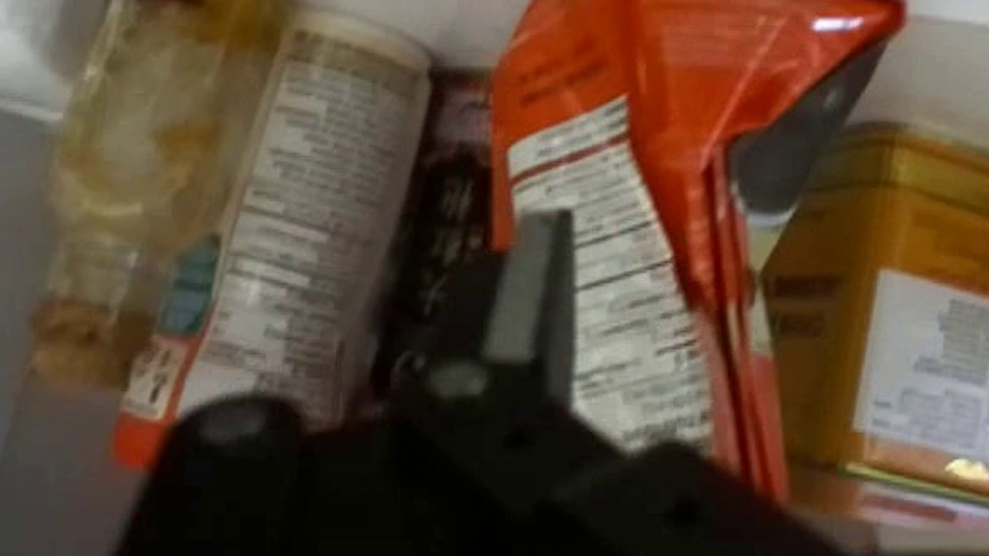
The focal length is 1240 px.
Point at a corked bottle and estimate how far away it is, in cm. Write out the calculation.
Position in the image: (172, 83)
Opposite edges: (57, 136), (227, 195)
Span in pixels = sqrt((227 - 57)**2 + (195 - 136)**2) = 180 px
Real span ~ 4.6 cm
Distance = focal length * real span / span in pixels = 1240 * 4.6 / 180 = 31.7 cm
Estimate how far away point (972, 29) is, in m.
0.28
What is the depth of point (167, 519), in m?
0.10
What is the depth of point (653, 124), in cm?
24.7
